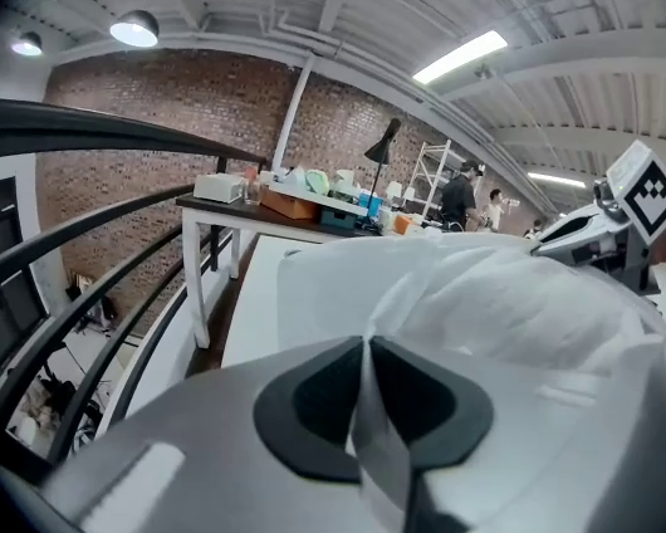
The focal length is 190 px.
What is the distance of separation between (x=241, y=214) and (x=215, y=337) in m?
0.774

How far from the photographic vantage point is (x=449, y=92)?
1639 mm

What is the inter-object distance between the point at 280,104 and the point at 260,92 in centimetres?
33.8

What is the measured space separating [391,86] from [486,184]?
2924mm

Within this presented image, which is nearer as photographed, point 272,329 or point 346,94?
point 272,329

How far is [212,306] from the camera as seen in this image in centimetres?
117.8

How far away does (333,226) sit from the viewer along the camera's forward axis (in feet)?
2.394

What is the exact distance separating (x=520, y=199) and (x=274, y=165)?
235.71 inches

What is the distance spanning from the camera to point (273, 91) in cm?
192.9

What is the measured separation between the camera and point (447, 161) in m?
2.480

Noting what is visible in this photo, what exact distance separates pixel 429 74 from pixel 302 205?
2129 millimetres

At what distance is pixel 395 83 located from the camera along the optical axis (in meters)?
1.862

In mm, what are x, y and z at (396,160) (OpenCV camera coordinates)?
(988, -1703, 2644)

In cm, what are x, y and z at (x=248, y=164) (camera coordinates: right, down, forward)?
(-120.7, -137.0, 233.4)

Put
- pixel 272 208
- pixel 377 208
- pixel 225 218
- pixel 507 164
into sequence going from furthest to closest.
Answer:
1. pixel 507 164
2. pixel 377 208
3. pixel 272 208
4. pixel 225 218

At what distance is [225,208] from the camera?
605mm

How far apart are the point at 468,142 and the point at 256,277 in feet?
13.783

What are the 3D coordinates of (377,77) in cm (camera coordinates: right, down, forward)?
(55.4, -273.6, 192.8)

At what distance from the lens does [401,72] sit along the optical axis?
1591mm

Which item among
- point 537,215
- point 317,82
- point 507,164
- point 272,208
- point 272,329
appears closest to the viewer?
point 272,329

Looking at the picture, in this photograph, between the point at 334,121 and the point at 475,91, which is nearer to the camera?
the point at 475,91

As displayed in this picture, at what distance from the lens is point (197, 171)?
223.7 cm
